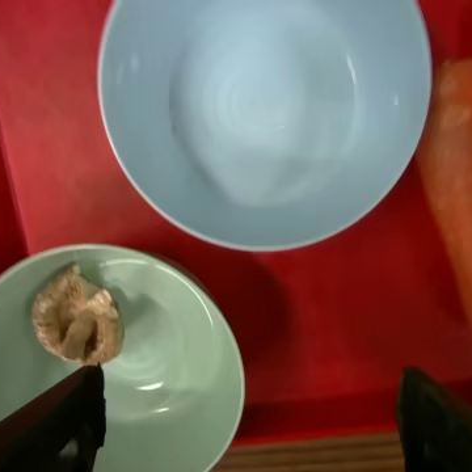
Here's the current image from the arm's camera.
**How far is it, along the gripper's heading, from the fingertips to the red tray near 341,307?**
roughly 108 mm

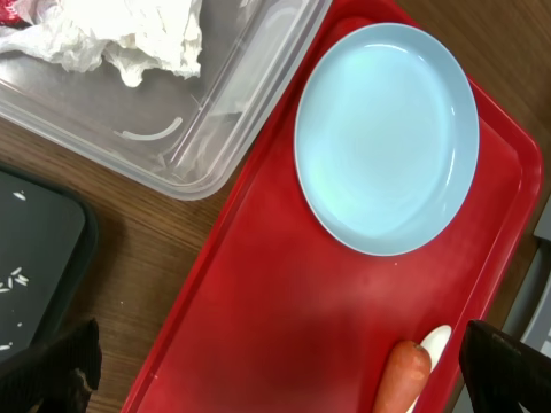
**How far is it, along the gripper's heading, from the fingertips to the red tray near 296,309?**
roughly 168 mm

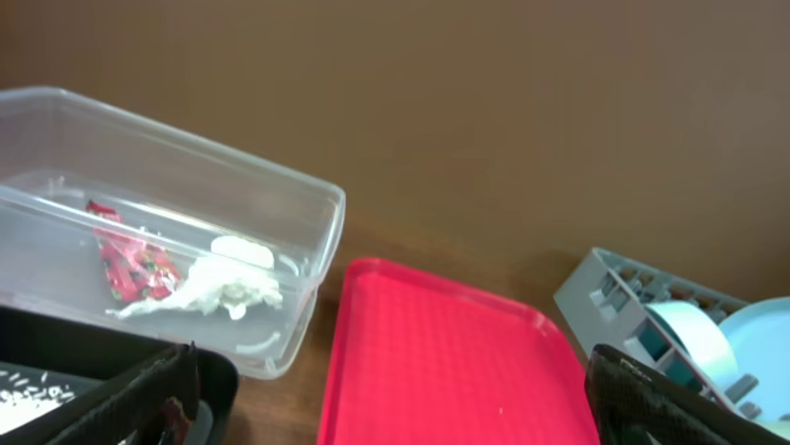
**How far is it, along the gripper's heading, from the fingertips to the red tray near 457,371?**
roughly 232 mm

